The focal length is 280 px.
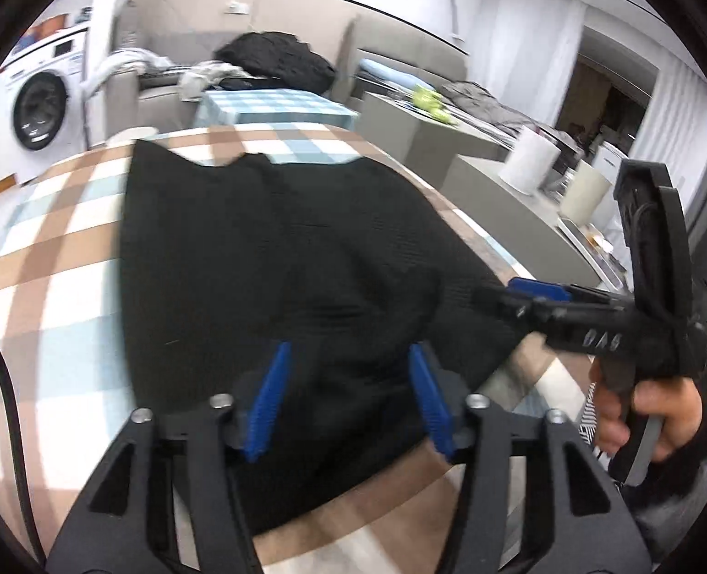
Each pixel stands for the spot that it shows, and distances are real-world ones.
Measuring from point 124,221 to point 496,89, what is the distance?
4355mm

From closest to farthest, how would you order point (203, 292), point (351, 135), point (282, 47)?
1. point (203, 292)
2. point (351, 135)
3. point (282, 47)

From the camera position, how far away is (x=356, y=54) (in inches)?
81.03

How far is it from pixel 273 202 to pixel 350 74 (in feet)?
9.115

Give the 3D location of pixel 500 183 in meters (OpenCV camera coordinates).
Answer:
(0.286, -0.198, 0.467)

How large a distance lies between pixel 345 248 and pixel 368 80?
2.684 meters

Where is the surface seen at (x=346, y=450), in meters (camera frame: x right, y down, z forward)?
(-0.004, 0.098, 0.149)

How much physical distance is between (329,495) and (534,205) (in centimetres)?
54.4

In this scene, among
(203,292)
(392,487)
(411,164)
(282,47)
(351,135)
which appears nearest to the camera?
(392,487)

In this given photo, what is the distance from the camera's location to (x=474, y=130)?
1.010 m

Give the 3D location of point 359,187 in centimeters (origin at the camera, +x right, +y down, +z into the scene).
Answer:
(0.8, -13.5, 36.4)

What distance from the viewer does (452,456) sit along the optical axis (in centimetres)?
6.3

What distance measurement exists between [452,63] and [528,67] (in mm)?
1094

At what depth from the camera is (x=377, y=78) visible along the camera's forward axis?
2.142 metres

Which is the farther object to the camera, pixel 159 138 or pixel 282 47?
pixel 282 47

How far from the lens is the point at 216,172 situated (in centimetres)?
32.1

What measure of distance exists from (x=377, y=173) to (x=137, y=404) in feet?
1.302

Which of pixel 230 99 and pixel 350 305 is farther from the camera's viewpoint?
pixel 230 99

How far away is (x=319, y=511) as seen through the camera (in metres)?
0.126

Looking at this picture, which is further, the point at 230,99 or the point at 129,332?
the point at 230,99

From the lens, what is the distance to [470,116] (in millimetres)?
1976

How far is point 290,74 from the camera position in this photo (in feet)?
4.364

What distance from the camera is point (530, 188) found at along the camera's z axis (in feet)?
1.523
